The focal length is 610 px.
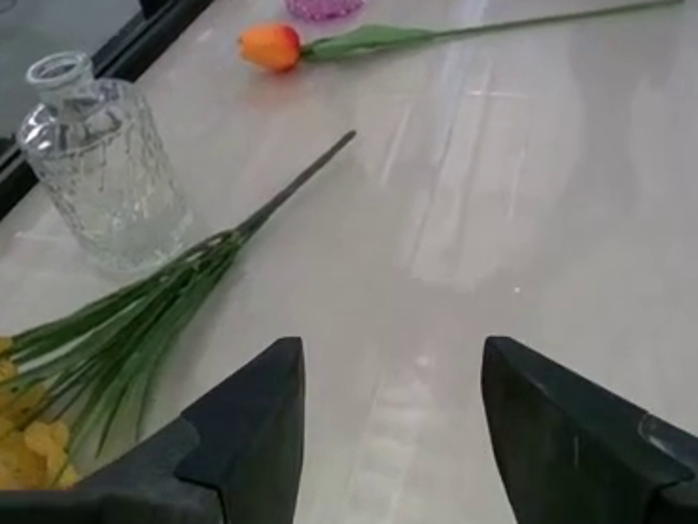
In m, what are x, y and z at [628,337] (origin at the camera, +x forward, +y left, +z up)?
(0.270, -0.122, -0.033)

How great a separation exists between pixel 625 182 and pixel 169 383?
0.26 meters

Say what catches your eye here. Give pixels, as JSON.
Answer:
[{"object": "clear glass bottle", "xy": [101, 161]}]

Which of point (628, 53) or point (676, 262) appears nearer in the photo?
point (676, 262)

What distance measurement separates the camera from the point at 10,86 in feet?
7.41

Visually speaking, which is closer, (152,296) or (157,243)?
(152,296)

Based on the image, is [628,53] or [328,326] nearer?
[328,326]

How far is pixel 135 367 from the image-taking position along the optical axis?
0.27 m

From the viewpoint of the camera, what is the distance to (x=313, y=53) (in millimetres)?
452

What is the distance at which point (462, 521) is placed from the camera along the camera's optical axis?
0.23 meters

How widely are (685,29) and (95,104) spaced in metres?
0.40

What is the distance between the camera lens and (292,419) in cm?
8.9

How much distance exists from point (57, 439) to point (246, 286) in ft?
0.38

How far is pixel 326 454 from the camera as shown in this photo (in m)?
0.25

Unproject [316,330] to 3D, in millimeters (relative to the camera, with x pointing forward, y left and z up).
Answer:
(291, 16, -32)

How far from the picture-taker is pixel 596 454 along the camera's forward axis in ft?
0.22

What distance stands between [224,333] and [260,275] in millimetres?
39

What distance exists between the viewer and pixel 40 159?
0.28 meters
